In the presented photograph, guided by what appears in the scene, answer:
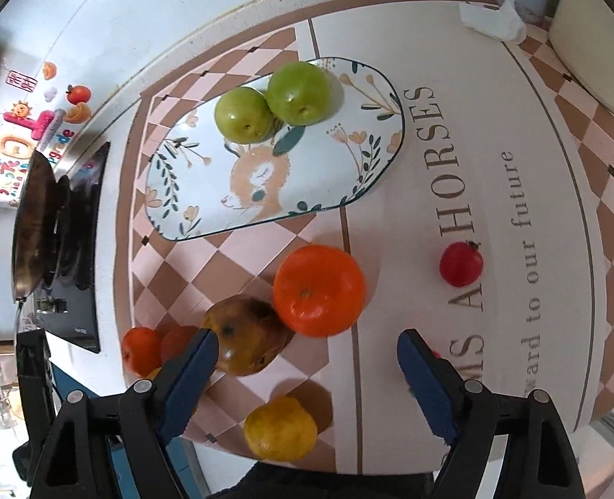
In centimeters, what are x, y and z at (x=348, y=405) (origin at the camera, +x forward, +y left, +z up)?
(18.7, -3.4, -12.7)

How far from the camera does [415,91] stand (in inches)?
7.77

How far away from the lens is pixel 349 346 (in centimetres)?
19.4

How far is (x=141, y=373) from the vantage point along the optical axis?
22.1 centimetres

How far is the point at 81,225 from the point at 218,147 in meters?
0.380

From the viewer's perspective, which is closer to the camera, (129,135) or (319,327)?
(319,327)

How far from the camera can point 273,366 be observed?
0.701 ft

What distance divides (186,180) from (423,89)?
0.261 meters

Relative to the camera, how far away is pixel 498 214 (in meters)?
0.165

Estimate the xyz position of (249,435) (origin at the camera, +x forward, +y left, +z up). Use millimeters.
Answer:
(158, 43, -139)

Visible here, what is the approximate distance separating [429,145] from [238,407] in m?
0.298

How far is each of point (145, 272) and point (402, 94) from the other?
347 mm

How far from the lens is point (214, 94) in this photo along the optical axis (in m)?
0.285

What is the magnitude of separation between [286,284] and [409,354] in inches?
3.68

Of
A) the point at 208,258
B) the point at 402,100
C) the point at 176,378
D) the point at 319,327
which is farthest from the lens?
the point at 208,258

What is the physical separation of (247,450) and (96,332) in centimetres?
32.7

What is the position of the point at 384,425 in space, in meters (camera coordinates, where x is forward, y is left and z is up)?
(0.174, -0.064, -0.143)

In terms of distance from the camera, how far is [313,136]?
0.217m

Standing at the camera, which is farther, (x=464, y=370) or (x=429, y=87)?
(x=429, y=87)

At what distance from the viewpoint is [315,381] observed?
0.653ft

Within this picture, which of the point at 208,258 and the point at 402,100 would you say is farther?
the point at 208,258

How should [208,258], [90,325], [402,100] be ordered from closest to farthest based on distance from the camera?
[402,100], [208,258], [90,325]

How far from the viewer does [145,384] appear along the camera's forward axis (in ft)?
0.221
